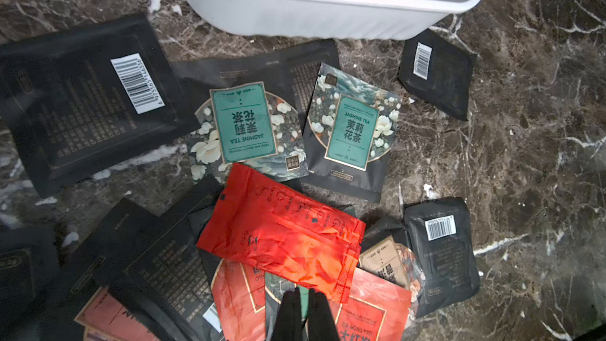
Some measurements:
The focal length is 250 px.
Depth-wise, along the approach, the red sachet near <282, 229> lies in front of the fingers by 0.060 meters.
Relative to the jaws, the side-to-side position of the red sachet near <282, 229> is 0.019 meters left.
